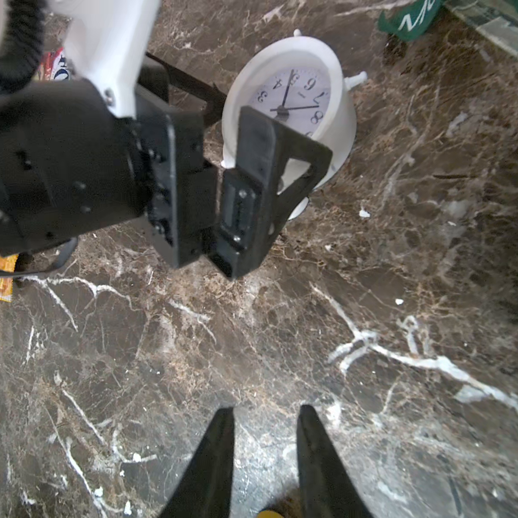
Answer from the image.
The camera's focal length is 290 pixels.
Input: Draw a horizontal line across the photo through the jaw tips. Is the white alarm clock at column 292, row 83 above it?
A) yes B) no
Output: A
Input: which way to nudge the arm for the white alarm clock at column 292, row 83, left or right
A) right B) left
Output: A
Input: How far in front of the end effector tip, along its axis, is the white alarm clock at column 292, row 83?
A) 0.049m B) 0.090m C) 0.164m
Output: C
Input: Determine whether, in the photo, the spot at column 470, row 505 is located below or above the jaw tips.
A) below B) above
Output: A
